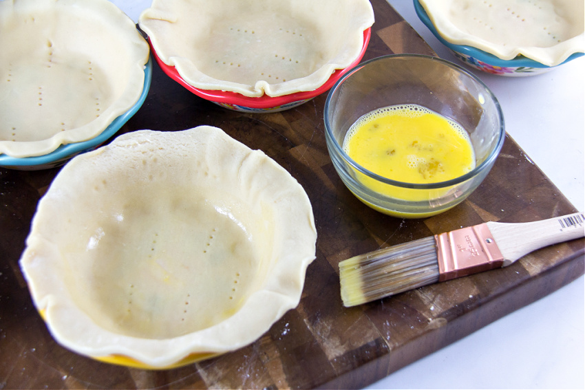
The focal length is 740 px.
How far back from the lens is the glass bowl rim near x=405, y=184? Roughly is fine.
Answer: 411 millimeters
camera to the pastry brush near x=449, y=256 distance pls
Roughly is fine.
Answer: 428 millimeters
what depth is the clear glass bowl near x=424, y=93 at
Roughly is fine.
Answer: 493 millimeters
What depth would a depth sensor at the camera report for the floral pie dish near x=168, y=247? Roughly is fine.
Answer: 439 millimeters
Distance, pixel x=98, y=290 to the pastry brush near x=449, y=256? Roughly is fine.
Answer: 203 millimeters
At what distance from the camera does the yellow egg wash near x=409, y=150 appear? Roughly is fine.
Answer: 459 millimeters
